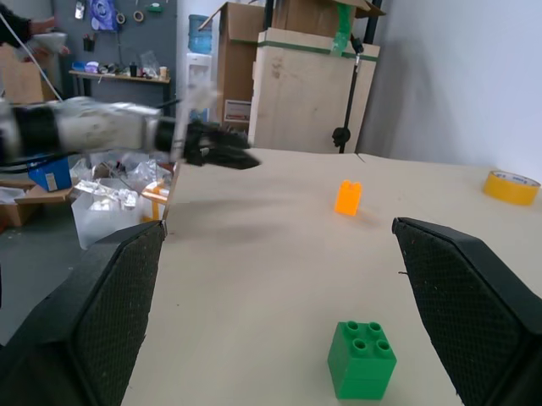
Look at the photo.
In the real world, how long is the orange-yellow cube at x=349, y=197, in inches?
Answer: 2.0 in
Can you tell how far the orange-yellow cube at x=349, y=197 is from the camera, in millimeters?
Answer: 503 mm
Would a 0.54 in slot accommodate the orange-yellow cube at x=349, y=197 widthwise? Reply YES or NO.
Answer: NO
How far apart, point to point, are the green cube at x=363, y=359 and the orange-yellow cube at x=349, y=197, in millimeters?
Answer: 322 mm
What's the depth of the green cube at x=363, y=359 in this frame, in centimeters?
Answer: 20.5 cm
